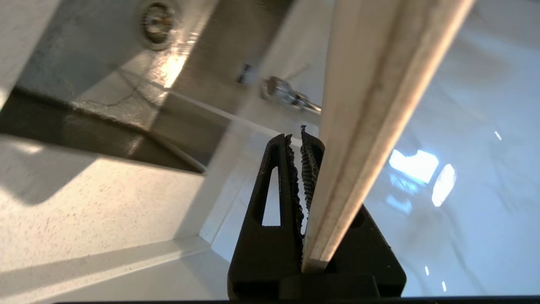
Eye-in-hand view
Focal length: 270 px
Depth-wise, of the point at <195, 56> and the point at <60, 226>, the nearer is the point at <60, 226>.
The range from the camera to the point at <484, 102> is 57.6 centimetres.
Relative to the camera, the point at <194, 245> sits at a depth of 64.0 centimetres.
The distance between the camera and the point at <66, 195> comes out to 34.3 centimetres.
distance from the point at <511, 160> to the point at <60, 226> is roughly 79.5 centimetres
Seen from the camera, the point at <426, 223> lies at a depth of 56.3 centimetres.
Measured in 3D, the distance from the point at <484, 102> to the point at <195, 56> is 67.7 centimetres.
